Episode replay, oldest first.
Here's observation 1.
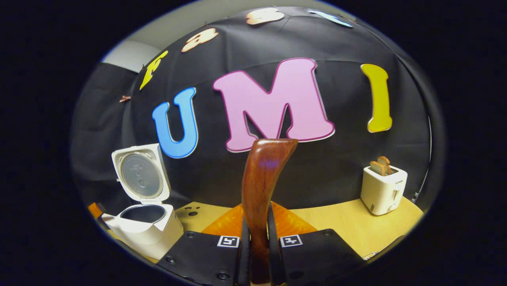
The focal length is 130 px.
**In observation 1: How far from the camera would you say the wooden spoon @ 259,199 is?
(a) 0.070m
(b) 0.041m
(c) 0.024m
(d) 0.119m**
a

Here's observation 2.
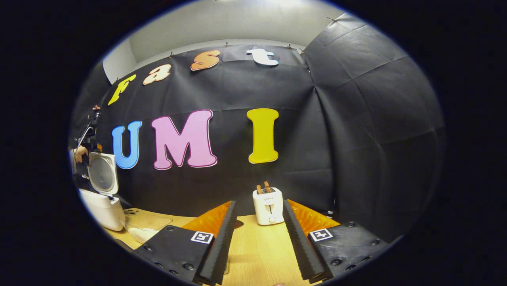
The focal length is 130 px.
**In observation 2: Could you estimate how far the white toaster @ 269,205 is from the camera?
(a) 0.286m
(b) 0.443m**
b

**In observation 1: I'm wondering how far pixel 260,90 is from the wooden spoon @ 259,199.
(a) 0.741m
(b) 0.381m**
b

